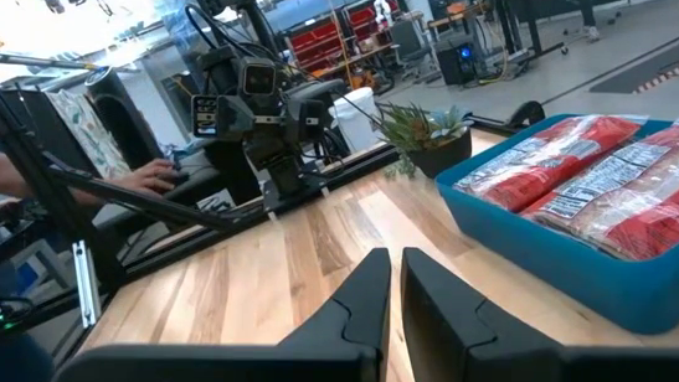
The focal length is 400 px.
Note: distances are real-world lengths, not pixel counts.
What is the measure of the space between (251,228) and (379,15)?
4.168 metres

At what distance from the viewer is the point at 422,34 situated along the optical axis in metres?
4.421

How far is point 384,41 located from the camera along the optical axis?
4403 millimetres

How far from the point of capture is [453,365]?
0.210ft

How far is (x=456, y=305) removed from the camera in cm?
7.0

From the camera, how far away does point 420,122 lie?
581 millimetres

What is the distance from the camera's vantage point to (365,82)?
4.511 metres

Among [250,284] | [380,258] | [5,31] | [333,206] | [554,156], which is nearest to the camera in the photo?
[380,258]

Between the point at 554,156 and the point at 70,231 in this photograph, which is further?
the point at 70,231

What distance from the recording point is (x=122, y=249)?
80.3 centimetres

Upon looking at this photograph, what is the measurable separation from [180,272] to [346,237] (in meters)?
0.308

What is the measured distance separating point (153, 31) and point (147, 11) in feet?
0.593

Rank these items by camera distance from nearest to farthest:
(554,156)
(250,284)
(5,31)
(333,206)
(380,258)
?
(380,258) → (554,156) → (250,284) → (333,206) → (5,31)

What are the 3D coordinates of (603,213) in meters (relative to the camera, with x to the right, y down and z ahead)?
(0.187, 0.016, 0.274)

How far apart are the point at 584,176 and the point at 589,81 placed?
120.02 inches

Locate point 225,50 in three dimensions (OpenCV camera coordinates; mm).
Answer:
(-177, -220, 637)

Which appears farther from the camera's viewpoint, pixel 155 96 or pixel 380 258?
pixel 155 96

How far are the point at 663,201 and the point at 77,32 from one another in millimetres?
4746

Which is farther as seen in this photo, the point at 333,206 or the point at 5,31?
the point at 5,31

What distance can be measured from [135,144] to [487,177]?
119.8 centimetres

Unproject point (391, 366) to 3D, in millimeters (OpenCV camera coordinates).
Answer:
(40, 134, 303)

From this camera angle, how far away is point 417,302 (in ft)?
0.274

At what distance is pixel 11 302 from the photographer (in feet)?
2.406
